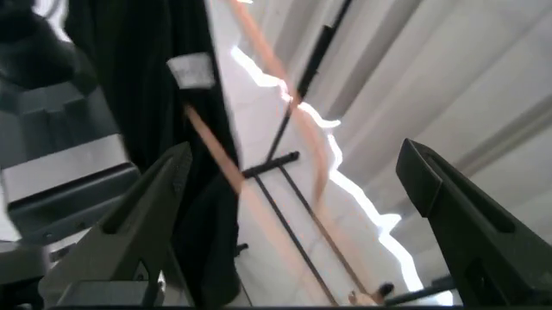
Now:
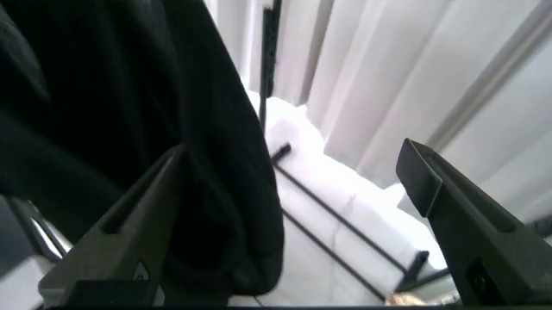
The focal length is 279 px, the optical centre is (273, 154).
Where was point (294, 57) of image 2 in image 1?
[334, 77]
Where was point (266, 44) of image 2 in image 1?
[320, 53]
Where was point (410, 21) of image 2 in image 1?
[444, 78]
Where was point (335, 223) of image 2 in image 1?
[318, 234]
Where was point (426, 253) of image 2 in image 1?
[391, 286]
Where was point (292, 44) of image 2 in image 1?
[336, 65]
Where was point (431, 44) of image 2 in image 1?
[456, 102]
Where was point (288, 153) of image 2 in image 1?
[296, 159]
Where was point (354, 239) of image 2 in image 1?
[330, 254]
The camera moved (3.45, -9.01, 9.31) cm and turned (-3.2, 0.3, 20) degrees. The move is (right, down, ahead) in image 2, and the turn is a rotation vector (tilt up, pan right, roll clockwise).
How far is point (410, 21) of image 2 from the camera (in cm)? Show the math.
In image 1: (444, 78)
Lens distortion: small
Corrected for the turn = (444, 78) rotated by (3.2, -0.3, -20) degrees = (406, 6)
Parallax in y = 6 − 21 = -15 px
Pixels from centre = 6 − 154 = -148 px
Depth = (focal length × move down − pixels from centre × move ahead) / parallax = (279 × (-9.01) − (-148) × 9.31) / (-15) = (-2513.79 − (-1377.88)) / (-15) = -1135.91 / (-15) = 75.7 cm
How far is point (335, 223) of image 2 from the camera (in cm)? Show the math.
In image 1: (318, 234)
Lens distortion: small
Corrected for the turn = (318, 234) rotated by (3.2, -0.3, -20) degrees = (338, 198)
Parallax in y = 198 − 223 = -25 px
Pixels from centre = 198 − 154 = 44 px
Depth = (focal length × move down − pixels from centre × move ahead) / parallax = (279 × (-9.01) − 44 × 9.31) / (-25) = (-2513.79 − 409.64) / (-25) = -2923.43 / (-25) = 116.9 cm
